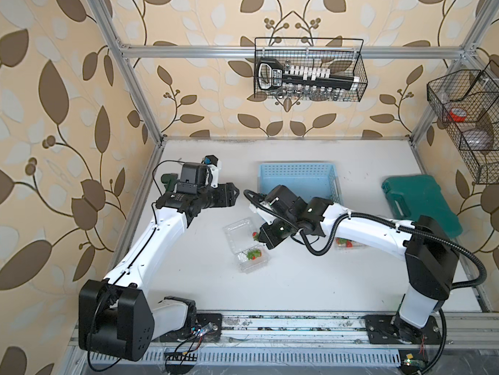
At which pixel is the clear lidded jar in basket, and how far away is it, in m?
(469, 138), 0.735 m
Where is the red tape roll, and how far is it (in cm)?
(456, 115), 82.9 cm
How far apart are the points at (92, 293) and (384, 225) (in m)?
0.501
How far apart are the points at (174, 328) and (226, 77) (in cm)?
82.7
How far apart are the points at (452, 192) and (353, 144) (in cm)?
42.3
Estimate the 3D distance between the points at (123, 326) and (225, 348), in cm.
42.2
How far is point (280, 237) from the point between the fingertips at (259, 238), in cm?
11.4
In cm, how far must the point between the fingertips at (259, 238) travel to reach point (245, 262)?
12.1
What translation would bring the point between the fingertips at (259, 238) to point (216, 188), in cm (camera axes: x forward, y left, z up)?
-6.6, 11.7, 15.8
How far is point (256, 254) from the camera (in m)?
0.874
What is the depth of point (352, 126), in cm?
122.1
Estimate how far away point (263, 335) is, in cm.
74.9
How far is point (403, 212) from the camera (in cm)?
97.7
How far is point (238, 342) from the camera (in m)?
0.738
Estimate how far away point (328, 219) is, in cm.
57.5
